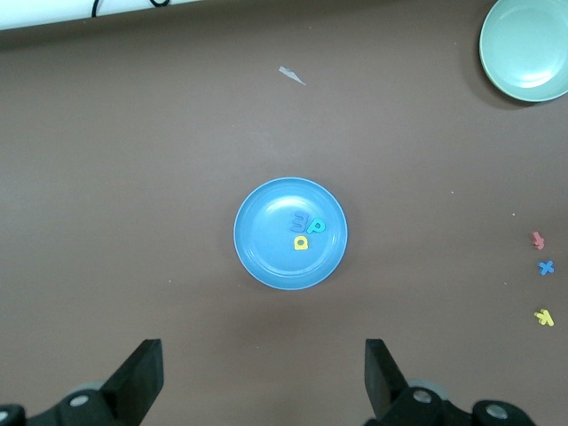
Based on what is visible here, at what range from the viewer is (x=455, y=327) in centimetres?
63.7

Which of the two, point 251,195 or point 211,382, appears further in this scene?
point 211,382

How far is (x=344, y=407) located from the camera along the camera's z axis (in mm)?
644

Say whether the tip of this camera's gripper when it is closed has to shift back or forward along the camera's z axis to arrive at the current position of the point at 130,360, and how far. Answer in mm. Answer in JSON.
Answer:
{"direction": "back", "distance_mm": 36}

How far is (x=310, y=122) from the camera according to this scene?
612 mm

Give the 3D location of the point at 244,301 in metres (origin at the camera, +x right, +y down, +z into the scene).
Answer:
(-0.077, 0.155, 0.630)

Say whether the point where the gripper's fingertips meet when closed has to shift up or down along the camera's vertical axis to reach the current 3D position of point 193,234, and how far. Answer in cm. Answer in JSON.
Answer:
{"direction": "up", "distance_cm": 3.0}

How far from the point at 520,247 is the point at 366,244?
0.29 meters

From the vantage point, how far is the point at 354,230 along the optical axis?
62.4 centimetres

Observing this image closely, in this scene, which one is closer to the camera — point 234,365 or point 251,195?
point 251,195

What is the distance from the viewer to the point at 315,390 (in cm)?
64.2

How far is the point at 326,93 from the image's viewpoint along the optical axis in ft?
2.00

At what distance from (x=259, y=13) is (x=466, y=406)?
2.677ft

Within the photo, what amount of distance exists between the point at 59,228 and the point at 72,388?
300 millimetres

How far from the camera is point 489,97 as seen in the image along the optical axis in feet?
2.01

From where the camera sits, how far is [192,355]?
2.086 ft

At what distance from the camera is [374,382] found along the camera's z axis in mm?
132

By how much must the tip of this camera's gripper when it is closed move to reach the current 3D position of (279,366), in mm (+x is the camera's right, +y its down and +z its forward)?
(-4, 216, 474)

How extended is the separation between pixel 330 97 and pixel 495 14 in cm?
31.8

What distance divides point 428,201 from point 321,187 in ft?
0.66

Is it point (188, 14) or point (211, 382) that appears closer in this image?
point (188, 14)

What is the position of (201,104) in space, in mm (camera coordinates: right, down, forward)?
(-150, -200, 608)

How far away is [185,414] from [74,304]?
0.29m

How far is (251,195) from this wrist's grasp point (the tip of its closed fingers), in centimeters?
44.5

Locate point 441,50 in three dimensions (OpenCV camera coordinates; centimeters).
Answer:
(27.5, -29.7, 60.6)
